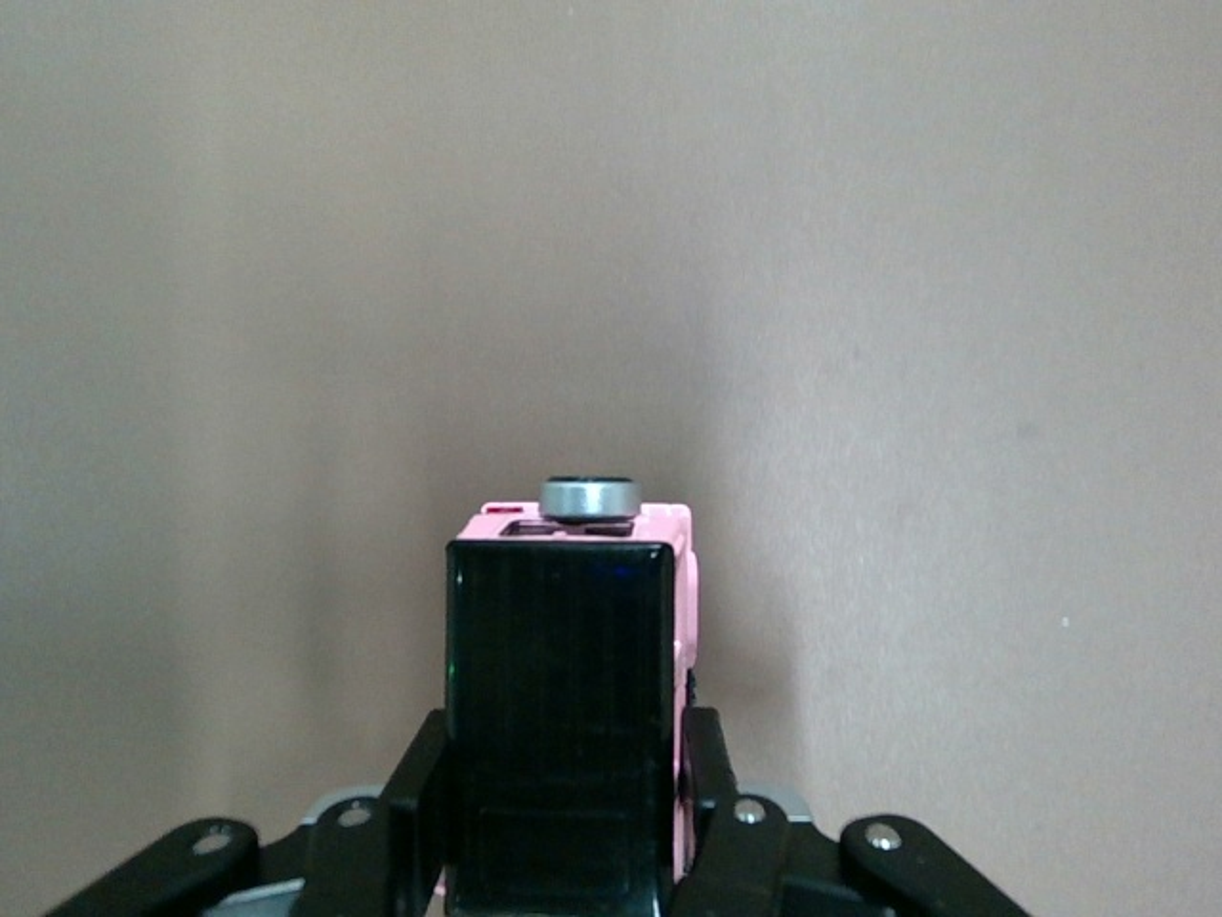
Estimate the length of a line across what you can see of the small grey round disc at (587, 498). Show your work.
Real span: about 1.9 cm
Edge pixels: (541, 498), (640, 498)
Span in the image = 640 - 541 = 99 px
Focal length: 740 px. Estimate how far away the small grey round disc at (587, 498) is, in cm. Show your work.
Depth = focal length * real span / span in the image = 740 * 1.9 / 99 = 14.2 cm
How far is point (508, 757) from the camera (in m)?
0.124
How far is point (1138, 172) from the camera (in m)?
0.179
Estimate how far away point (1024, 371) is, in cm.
18.0
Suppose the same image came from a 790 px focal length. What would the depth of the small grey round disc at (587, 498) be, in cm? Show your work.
Depth = focal length * real span / span in the image = 790 * 1.9 / 99 = 15.2 cm
